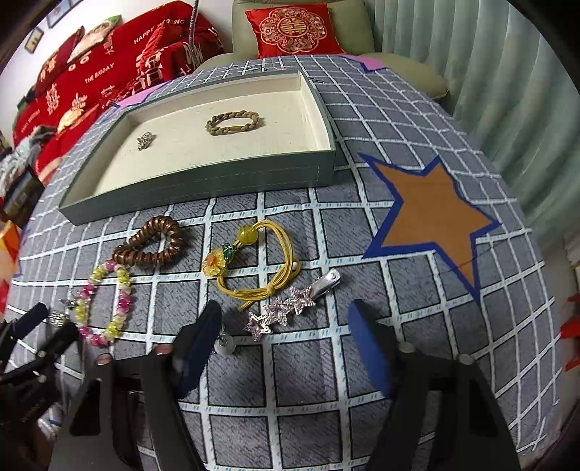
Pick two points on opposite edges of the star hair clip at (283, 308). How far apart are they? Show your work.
True span ≈ 6.3 cm
Endpoints: (247, 331), (339, 275)
Apparent span = √((339 − 247)² + (331 − 275)²) = 108 px
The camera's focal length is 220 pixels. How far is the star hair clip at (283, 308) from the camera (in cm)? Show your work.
Distance = focal length × true span / apparent span = 220 × 6.3 / 108 = 12.8 cm
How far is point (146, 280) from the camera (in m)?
0.140
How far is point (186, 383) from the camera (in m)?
0.062
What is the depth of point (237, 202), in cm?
16.3
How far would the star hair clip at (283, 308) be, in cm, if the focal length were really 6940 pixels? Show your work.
Distance = focal length × true span / apparent span = 6940 × 6.3 / 108 = 404.8 cm
